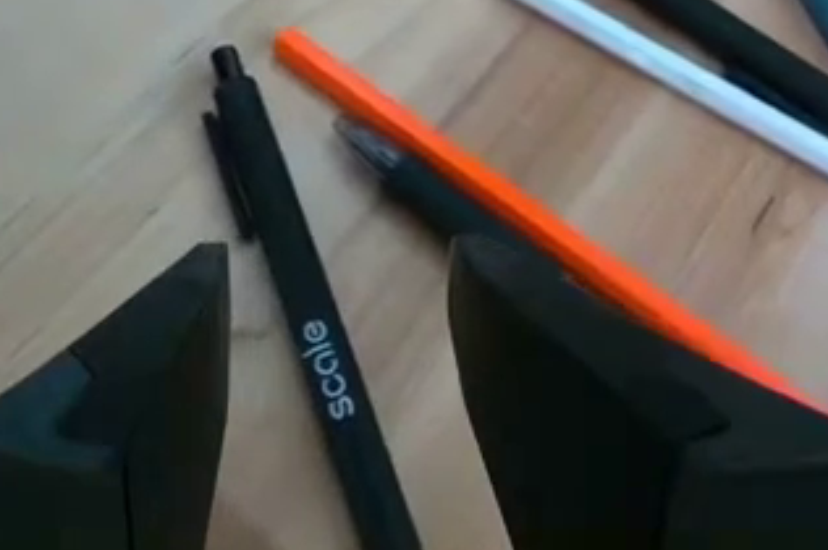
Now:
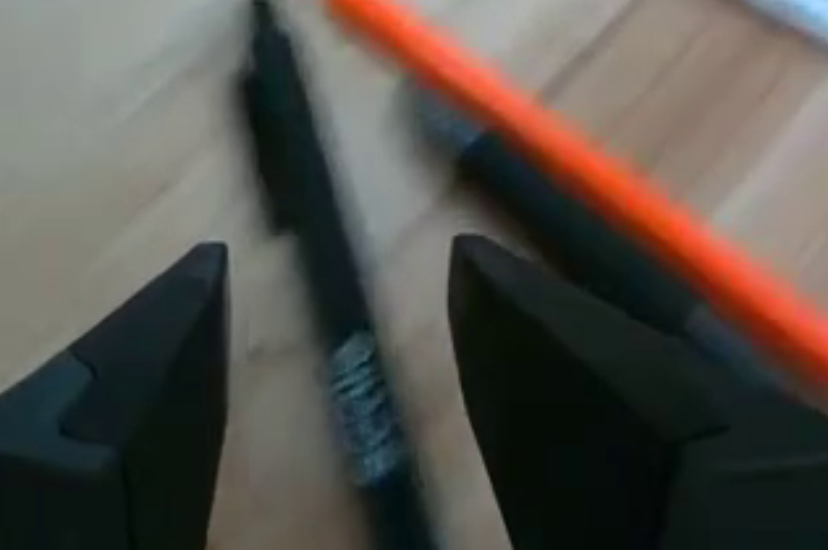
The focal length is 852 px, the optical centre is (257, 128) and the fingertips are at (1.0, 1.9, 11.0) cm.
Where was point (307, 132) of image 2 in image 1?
[272, 157]
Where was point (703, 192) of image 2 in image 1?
[560, 194]
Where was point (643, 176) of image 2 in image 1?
[518, 184]
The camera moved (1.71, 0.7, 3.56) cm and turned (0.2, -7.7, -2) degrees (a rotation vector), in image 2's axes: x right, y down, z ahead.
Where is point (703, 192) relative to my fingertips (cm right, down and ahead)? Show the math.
In image 1: (560, 194)
Lens distortion: small
With the camera's turn undone = (560, 194) rotated by (-0.2, 7.7, 2) degrees = (694, 214)
Parallax in y = 214 - 192 = 22 px
Pixels from centre = 214 - 128 = 86 px
Depth = (focal length × move down - pixels from centre × move ahead) / parallax = (852 × 0.7 - 86 × 3.56) / 22 = (596.4 - 306.16) / 22 = 290.24 / 22 = 13.2 cm
Right of the camera = (x - centre x) × depth / focal length = (703 - 257) × 13.2 / 852 = 6.9 cm
Down from the camera = (y - centre y) × depth / focal length = (192 - 128) × 13.2 / 852 = 1.0 cm
Offset = (right, down, depth) - fingertips = (6.9, 1.0, 13.2) - (1.0, 1.9, 11.0) = (5.9, -0.9, 2.2) cm
Between the fingers? no
